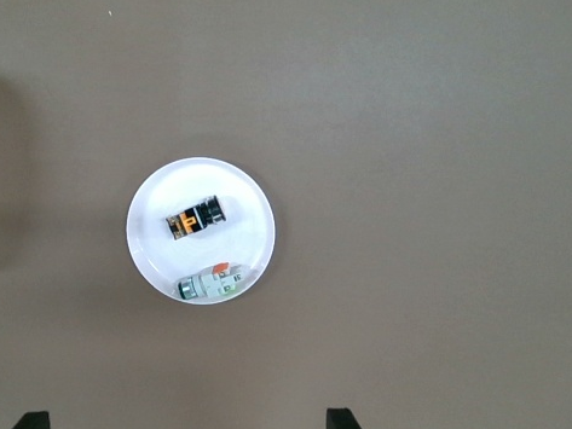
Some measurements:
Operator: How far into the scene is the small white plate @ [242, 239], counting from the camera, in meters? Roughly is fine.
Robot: 0.58 m
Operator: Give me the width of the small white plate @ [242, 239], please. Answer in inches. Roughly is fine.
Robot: 7 in
